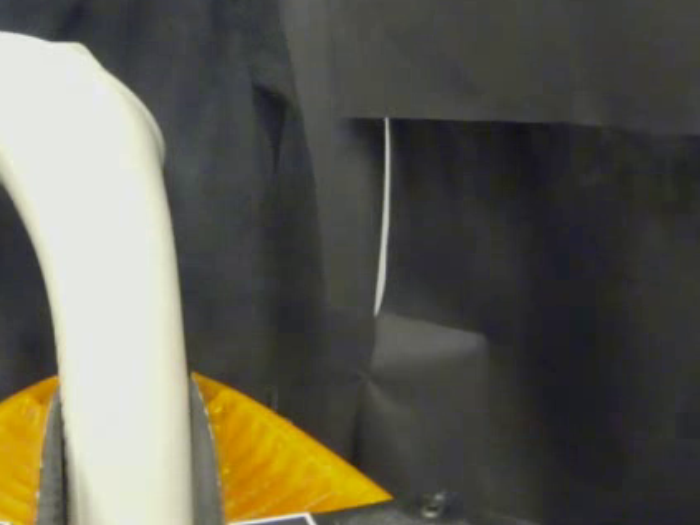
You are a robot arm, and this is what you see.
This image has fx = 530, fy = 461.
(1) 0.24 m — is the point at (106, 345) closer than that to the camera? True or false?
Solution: true
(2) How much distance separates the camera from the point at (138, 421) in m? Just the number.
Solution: 0.109
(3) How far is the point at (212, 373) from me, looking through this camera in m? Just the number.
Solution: 0.271
